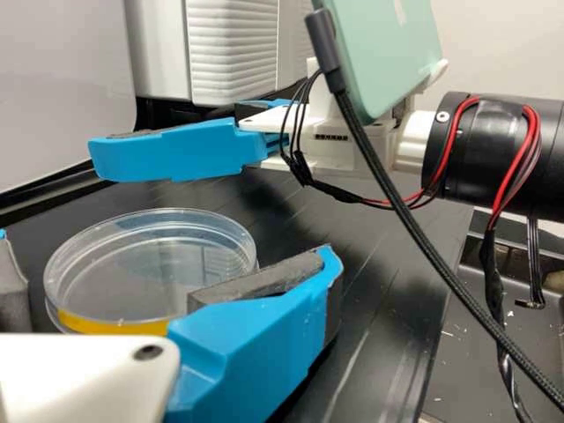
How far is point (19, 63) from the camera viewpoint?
251mm

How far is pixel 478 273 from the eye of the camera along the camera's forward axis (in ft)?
1.614

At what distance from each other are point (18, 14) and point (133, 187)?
12.5cm

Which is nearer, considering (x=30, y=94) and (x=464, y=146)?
(x=464, y=146)

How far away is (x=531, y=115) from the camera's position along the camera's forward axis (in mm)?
162

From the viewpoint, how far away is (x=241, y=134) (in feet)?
0.713

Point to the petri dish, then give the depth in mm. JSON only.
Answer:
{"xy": [151, 256], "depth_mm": 180}

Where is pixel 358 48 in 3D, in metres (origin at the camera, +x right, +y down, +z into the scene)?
(0.027, -0.054, 0.134)

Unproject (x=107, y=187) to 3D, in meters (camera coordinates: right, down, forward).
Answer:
(-0.121, -0.015, 0.283)

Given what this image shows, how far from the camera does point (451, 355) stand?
14.45 inches

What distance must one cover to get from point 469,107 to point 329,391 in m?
0.134

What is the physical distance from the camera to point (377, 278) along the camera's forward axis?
0.197m

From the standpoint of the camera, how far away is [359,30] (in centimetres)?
13.7

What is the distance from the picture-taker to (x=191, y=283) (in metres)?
0.164

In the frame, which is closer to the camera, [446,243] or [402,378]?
[402,378]

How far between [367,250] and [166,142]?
0.125 metres

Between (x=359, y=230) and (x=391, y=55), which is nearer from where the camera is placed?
(x=391, y=55)

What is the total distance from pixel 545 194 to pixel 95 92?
0.984ft

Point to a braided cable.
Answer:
[453, 284]
